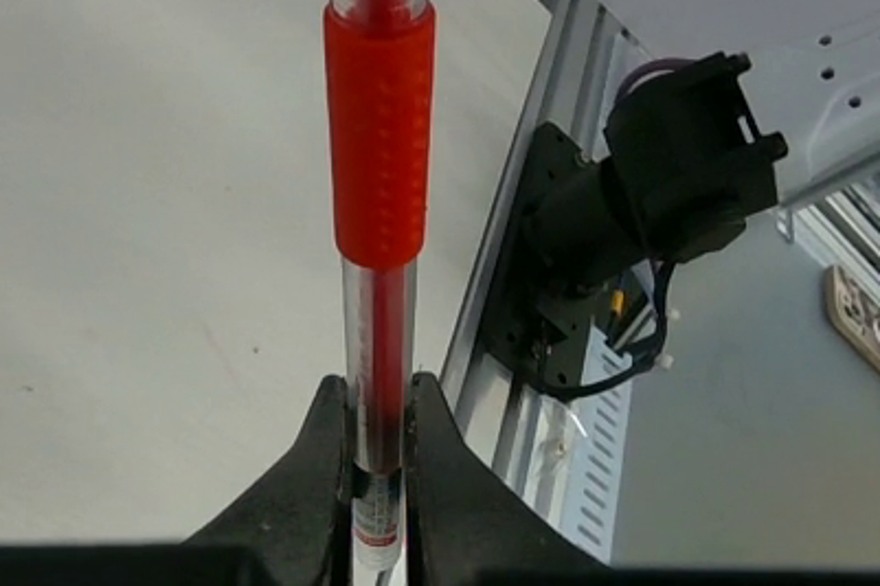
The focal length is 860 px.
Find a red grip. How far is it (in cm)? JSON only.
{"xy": [380, 73], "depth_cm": 8.6}
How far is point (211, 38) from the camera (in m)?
0.429
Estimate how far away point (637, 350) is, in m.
0.544
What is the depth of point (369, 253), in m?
0.102
